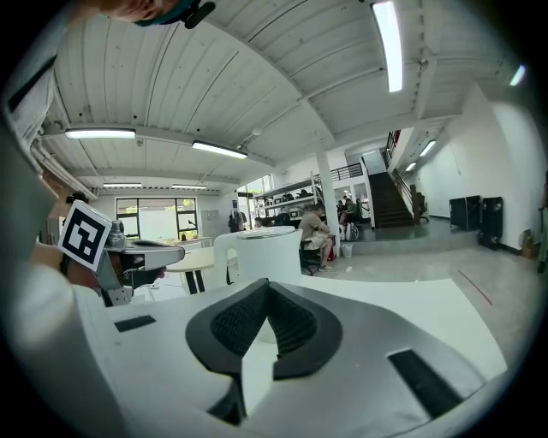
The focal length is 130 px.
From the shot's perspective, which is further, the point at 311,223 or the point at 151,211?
the point at 151,211

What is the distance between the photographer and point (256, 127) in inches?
83.41

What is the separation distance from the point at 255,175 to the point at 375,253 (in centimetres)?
407.1

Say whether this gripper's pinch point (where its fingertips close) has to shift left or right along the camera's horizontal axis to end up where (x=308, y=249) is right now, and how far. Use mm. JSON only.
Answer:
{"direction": "right", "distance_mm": 612}

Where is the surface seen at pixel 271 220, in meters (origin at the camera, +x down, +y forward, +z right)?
(0.042, 2.987, -0.013)

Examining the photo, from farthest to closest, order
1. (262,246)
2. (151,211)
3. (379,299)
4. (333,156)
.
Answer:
(333,156), (151,211), (379,299), (262,246)

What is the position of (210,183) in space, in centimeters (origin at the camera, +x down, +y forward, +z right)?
(-131.2, 448.2, -229.2)

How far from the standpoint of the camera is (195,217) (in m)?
5.30

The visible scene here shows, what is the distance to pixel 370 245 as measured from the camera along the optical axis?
240.9cm

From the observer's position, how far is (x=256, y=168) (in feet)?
13.10

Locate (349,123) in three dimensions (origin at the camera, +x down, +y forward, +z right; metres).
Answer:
(-1.959, 2.066, 1.612)

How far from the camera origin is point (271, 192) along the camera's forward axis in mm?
3462

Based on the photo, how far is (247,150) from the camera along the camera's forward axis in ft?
9.21

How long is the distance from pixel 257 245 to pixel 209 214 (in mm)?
5674

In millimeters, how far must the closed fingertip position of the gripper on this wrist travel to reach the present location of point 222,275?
217

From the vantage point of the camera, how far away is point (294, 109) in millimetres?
1757

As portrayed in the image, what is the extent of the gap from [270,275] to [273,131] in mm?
2787

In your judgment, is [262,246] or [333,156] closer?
[262,246]

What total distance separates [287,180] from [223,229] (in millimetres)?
3876

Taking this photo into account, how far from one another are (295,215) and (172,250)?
295.1 cm

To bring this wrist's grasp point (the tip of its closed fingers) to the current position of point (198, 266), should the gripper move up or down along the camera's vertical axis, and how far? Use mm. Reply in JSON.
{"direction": "down", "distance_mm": 308}

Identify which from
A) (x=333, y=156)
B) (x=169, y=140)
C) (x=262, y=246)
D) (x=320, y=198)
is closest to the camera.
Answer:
(x=262, y=246)

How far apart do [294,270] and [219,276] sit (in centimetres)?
17.2

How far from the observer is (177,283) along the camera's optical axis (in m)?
2.13

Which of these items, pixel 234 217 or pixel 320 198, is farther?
pixel 234 217

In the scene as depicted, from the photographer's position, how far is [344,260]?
243.4 cm

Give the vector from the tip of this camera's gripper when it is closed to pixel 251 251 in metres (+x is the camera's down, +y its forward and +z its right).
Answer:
(0.012, 0.140, -0.033)
